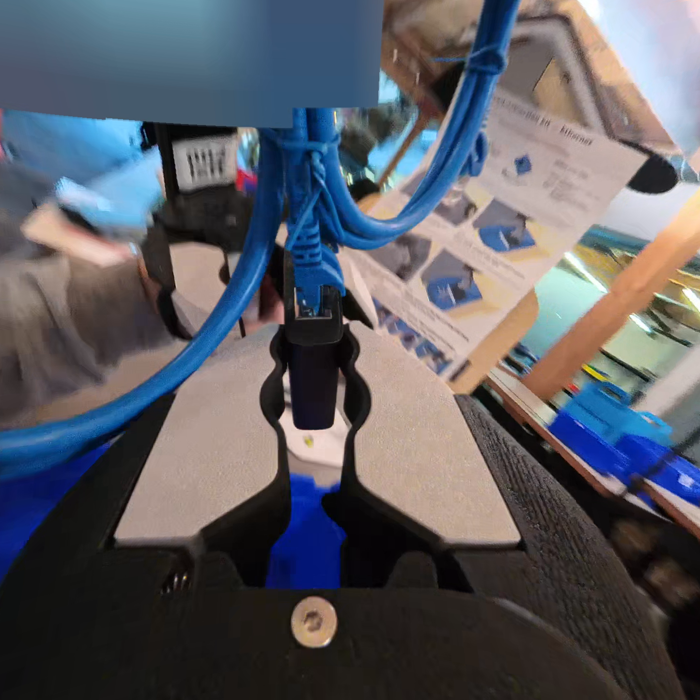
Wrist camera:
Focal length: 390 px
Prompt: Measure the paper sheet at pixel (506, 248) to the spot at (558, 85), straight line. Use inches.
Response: Roughly 9 inches.

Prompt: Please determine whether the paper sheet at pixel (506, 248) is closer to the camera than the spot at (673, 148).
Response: Yes.

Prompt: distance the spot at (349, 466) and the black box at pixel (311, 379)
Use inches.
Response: Roughly 2 inches.

